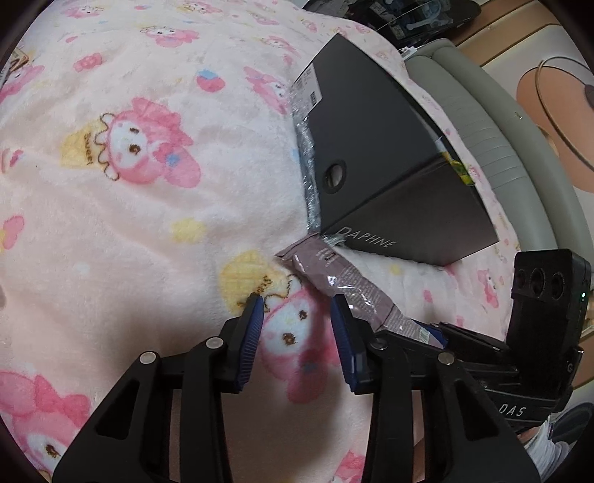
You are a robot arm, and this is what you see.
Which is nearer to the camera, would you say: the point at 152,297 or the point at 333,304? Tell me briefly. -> Looks like the point at 152,297.
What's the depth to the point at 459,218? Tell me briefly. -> I'd estimate 16 cm.
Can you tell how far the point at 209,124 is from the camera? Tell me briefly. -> The camera is 14 cm from the point at 209,124.
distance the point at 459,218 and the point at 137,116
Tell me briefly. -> Best guess: 27 cm.
